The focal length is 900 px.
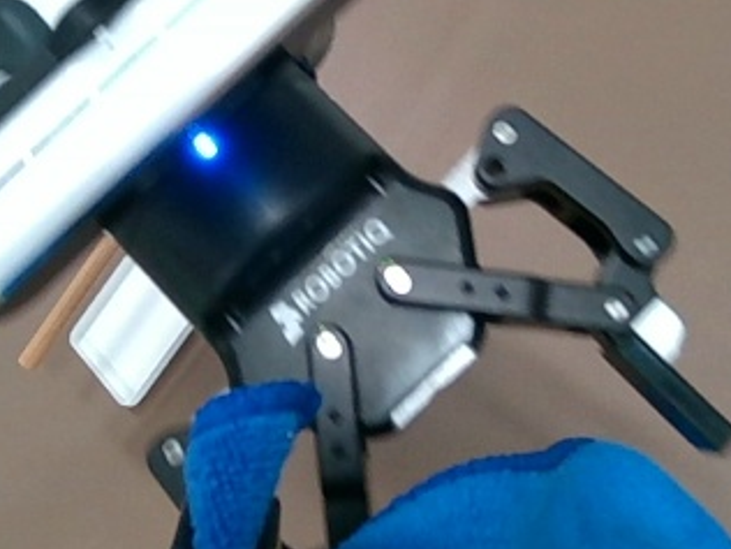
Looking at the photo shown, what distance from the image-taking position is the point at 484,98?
26.35 inches

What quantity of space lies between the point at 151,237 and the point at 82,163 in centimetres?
4.3

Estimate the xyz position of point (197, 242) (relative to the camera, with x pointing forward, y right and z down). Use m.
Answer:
(0.214, -0.041, -0.008)

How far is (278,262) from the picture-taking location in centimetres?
22.2

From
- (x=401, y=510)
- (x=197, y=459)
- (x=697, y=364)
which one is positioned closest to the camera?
(x=197, y=459)

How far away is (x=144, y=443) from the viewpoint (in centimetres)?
71.8

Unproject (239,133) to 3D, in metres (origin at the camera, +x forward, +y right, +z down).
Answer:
(0.211, -0.030, -0.034)

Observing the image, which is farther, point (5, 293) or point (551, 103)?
point (551, 103)

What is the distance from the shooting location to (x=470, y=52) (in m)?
0.689

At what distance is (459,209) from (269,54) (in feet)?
0.214

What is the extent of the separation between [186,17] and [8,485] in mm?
701

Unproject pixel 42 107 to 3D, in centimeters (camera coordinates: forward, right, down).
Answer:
(17.6, -6.6, -3.4)

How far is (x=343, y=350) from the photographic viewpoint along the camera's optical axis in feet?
0.730

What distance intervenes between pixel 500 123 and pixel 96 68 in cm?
12.3

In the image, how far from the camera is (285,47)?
0.632ft

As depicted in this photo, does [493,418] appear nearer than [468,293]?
No

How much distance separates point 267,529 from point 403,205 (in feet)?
0.347

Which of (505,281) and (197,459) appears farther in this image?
(505,281)

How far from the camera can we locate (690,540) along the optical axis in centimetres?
22.0

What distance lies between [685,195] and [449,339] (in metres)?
0.399

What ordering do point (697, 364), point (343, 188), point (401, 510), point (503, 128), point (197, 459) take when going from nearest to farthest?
1. point (197, 459)
2. point (401, 510)
3. point (343, 188)
4. point (503, 128)
5. point (697, 364)

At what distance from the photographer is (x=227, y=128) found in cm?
21.1

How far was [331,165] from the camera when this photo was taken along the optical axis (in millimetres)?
216
